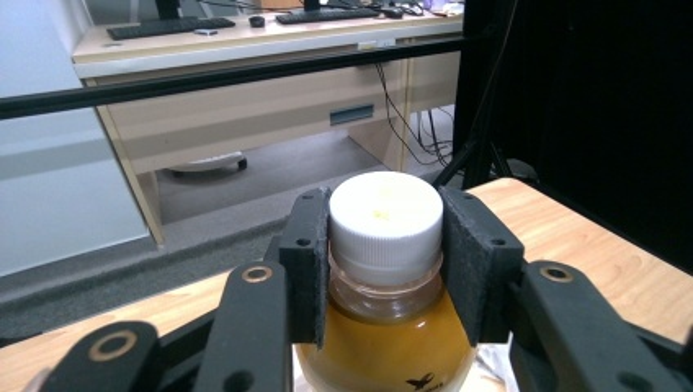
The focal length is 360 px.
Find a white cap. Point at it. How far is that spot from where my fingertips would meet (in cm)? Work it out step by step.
Where the fingertips would meet: pixel (377, 219), depth ≈ 11.4 cm
White cap: pixel (386, 204), depth ≈ 9.2 cm
Ahead = object depth − fingertip depth = 9.2 − 11.4 = -2.2 cm
Right of the fingertips ≈ 0.1 cm
Down from the fingertips ≈ -0.5 cm
Total distance = √(ahead² + right² + down²) = √((-2.2)² + 0.1² + (-0.5)²) = 2.3 cm
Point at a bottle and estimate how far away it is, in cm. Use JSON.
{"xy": [396, 347], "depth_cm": 8.4}
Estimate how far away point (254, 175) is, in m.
1.888
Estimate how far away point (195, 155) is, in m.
1.358
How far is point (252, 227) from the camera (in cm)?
152.6
